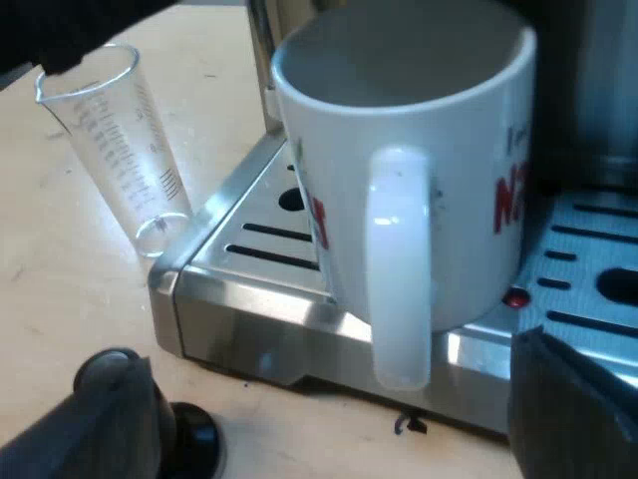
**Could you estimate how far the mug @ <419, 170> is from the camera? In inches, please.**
6.6 in

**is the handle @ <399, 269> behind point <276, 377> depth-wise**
no

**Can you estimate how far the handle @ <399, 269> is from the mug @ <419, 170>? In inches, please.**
1.2 in

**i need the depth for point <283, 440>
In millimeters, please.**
266 mm

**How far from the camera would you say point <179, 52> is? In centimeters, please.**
58.3 cm

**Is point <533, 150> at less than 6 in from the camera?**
no

